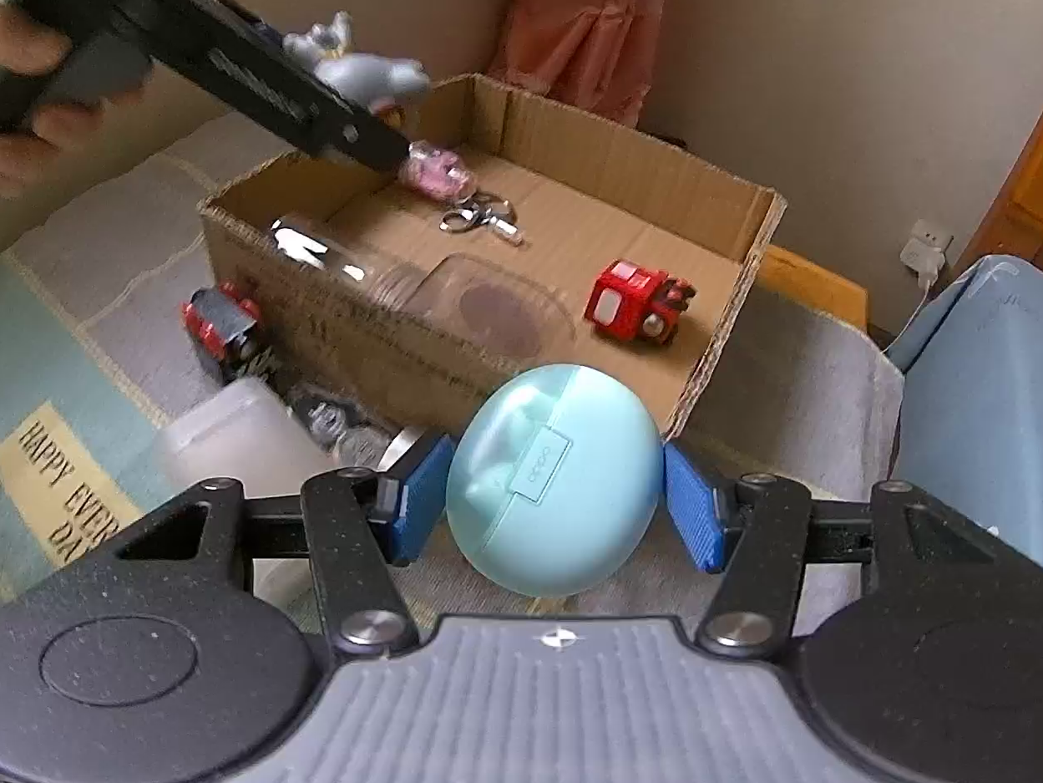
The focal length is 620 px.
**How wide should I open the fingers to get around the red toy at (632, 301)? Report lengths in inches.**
approx. 1.9in

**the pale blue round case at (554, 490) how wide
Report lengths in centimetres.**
approx. 4.5cm

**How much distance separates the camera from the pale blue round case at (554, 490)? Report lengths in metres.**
approx. 0.127m

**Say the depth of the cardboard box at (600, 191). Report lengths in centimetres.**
approx. 45.6cm

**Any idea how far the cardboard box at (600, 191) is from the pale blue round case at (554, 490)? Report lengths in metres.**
approx. 0.352m

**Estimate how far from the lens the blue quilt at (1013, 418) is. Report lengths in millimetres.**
approx. 583mm

